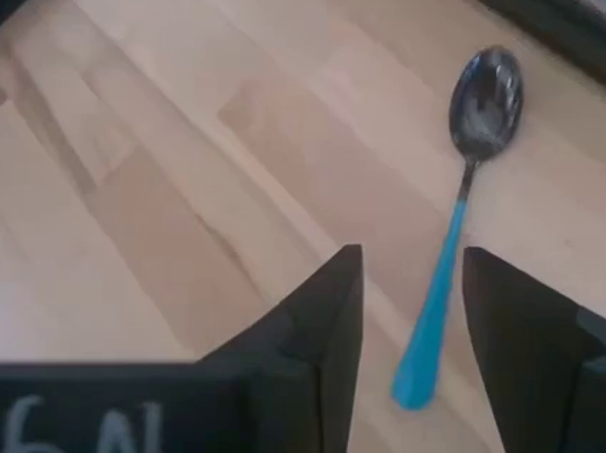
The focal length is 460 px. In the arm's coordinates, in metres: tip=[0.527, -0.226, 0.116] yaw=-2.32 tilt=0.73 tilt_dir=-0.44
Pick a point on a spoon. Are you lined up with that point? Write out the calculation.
Spoon: at (462, 211)
Spot straight below the gripper: (460, 312)
Offset right in the image ≈ 0.005 m
Offset up in the image ≈ 0.047 m
Image right, in the arm's axes = (cos(yaw), sin(yaw)) = (cos(-2.32), sin(-2.32)) = (-0.681, -0.732)
Image up, in the arm's axes = (-sin(yaw), cos(yaw)) = (0.732, -0.681)
Move = offset right × image right + offset up × image up = 0.005 × (-0.681, -0.732) + 0.047 × (0.732, -0.681) = (0.031, -0.036) m
New position = tip + move = (0.527, -0.226) + (0.031, -0.036) = (0.558, -0.262) m
Length of the move = √(0.031² + (-0.036)²) = 0.048 m
Lined up (within 0.02 m)? 0.048 ≥ 0.02, so no
